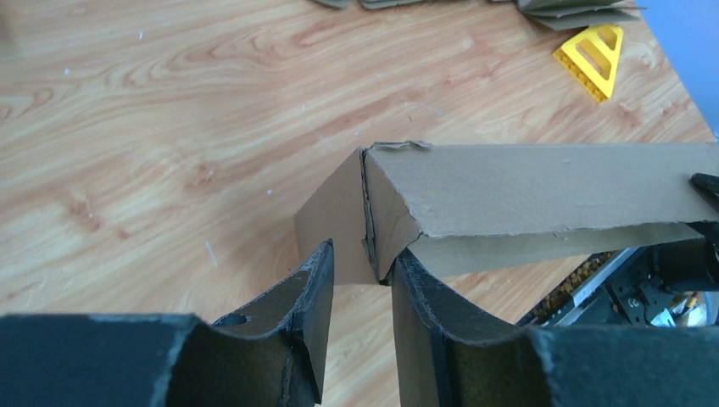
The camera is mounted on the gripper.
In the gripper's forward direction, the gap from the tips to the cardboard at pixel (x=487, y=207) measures 0.5 inches.
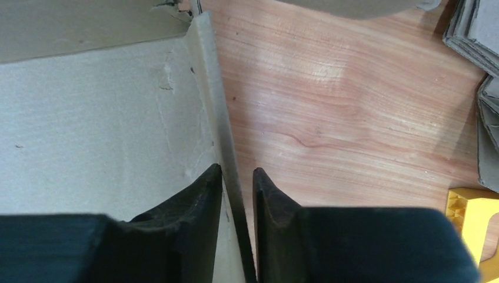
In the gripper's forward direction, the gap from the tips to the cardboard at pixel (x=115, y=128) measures 0.6 inches.
